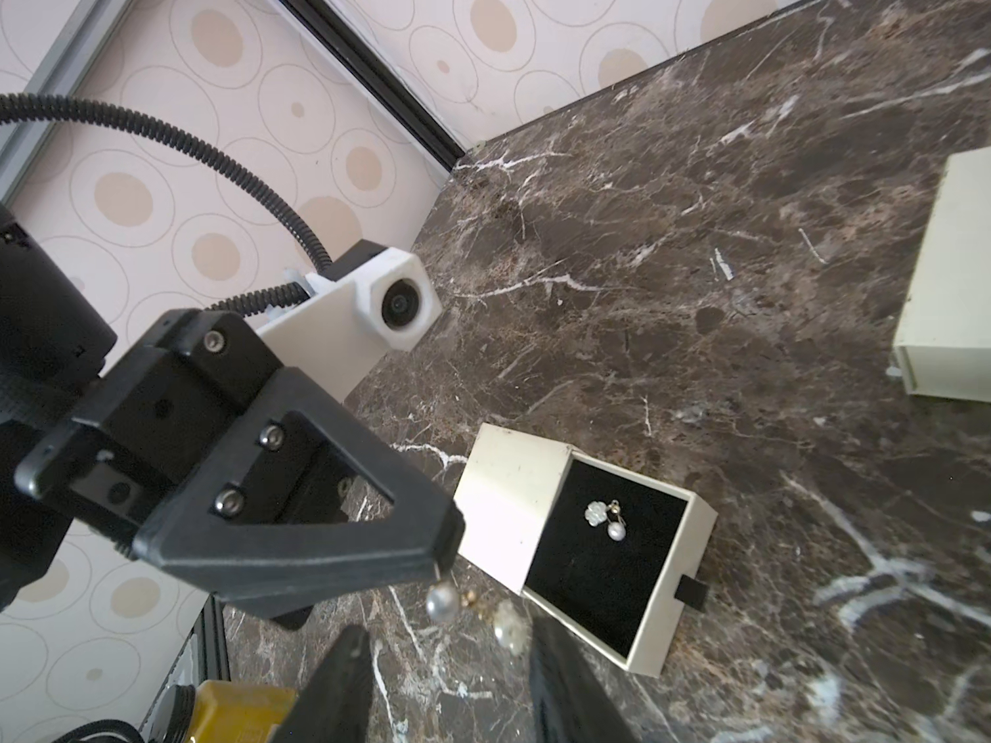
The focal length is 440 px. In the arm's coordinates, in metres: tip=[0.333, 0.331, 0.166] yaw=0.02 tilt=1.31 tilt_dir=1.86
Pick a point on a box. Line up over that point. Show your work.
Box: at (603, 584)
Spot straight below the gripper: (725, 724)
Gap right in the picture ≈ -0.027 m
Gap up in the picture ≈ 0.053 m
Picture right, in the arm's axes = (cos(yaw), sin(yaw)) = (cos(0.02), sin(0.02)) = (1.000, 0.020)
Picture up, in the arm's axes = (-sin(yaw), cos(yaw)) = (-0.020, 1.000)
Move = gap right · picture right + gap up · picture up = -0.027 · (1.000, 0.020) + 0.053 · (-0.020, 1.000) = (-0.028, 0.052) m
Target = tip + move = (0.333, 0.331) + (-0.028, 0.052) = (0.305, 0.383) m
Length of the move = √((-0.028)² + 0.052²) = 0.059 m
Already lined up (within 0.02 m)? 0.059 ≥ 0.02, so no
